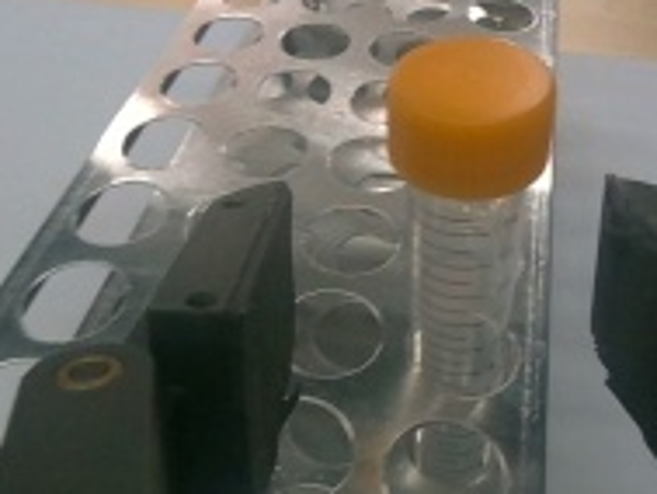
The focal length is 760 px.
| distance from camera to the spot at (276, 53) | 196 millimeters. |
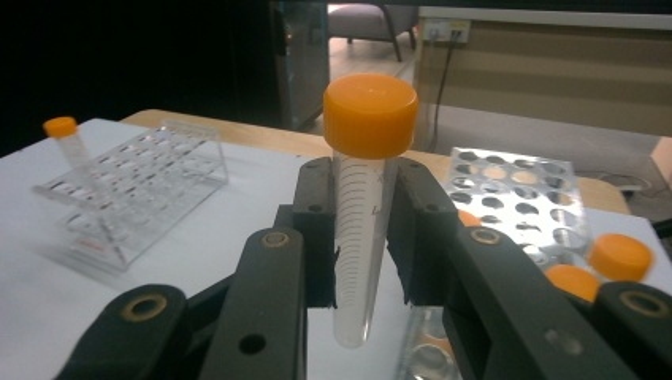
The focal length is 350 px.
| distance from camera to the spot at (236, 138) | 566 millimeters. |
